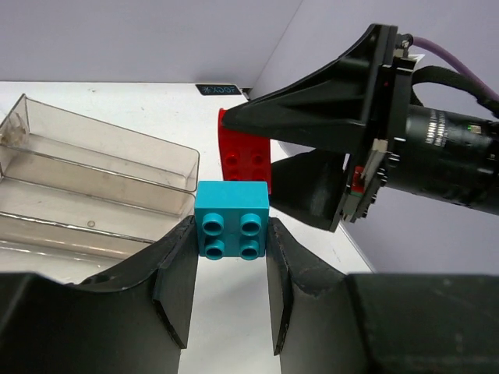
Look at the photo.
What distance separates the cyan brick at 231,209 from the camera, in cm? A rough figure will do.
About 13 centimetres
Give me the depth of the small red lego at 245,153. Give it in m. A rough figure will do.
About 0.19 metres
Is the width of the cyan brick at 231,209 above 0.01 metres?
Yes
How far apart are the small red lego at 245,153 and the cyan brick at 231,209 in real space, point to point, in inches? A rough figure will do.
About 3 inches
